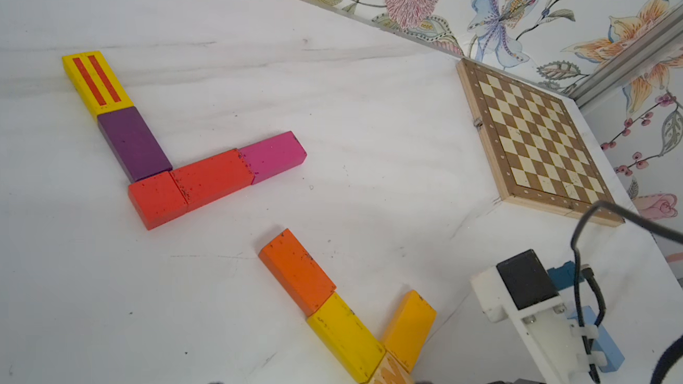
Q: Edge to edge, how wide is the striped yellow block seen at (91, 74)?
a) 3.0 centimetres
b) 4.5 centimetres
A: a
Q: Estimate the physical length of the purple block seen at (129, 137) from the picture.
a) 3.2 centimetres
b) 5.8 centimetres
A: b
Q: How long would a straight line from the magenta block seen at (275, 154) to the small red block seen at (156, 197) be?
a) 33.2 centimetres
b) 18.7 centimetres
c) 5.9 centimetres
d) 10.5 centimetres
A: d
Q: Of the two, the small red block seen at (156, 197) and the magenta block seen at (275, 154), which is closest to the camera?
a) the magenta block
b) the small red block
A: b
